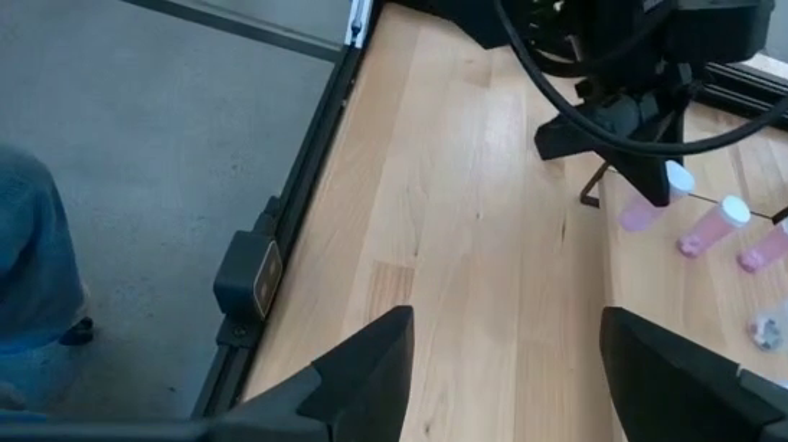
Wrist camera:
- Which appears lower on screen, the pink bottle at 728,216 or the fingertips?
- the fingertips
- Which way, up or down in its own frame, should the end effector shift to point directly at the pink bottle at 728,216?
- down
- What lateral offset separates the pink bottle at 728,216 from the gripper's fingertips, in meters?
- 0.211 m to the right
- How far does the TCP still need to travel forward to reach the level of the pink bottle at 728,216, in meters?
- 0.276 m
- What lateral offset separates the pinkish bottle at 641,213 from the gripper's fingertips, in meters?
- 0.152 m to the right
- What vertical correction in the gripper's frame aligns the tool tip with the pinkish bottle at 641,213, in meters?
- 0.051 m down
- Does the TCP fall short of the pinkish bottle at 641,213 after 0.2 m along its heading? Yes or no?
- yes
